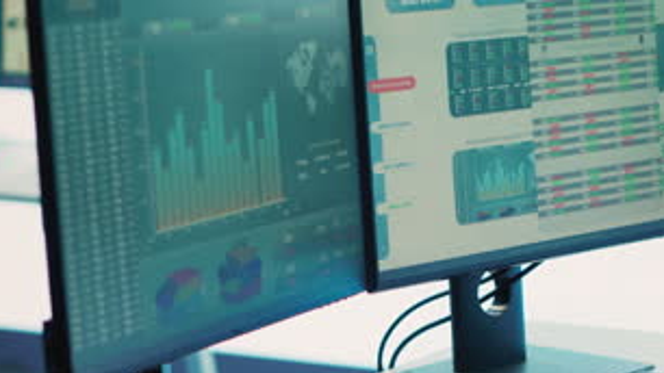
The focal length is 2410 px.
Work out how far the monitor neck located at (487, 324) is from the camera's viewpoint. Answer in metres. 2.2
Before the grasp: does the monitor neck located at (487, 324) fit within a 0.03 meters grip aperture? No
